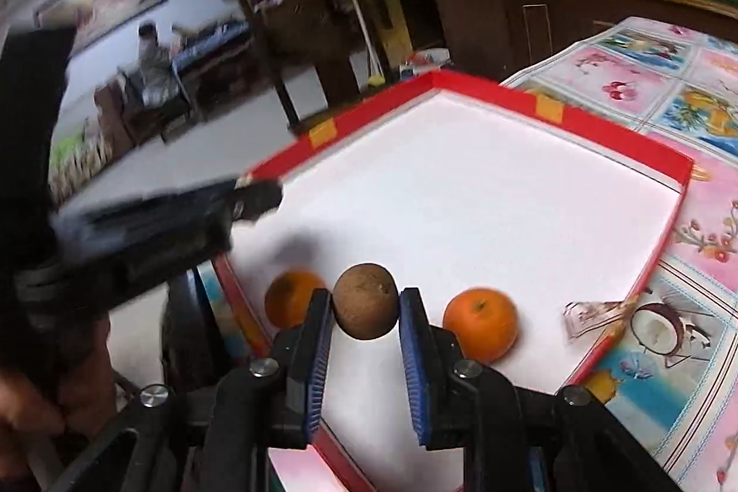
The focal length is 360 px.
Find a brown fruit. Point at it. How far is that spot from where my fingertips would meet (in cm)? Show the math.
Where the fingertips would meet: at (365, 309), depth ≈ 12.9 cm
Brown fruit: at (365, 301), depth ≈ 10.7 cm
Ahead = object depth − fingertip depth = 10.7 − 12.9 = -2.2 cm
Right of the fingertips ≈ 0.0 cm
Down from the fingertips ≈ -0.9 cm
Distance = √(ahead² + right² + down²) = √((-2.2)² + 0.0² + (-0.9)²) = 2.4 cm
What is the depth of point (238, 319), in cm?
16.9
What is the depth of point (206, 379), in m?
0.18
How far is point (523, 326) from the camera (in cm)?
15.2
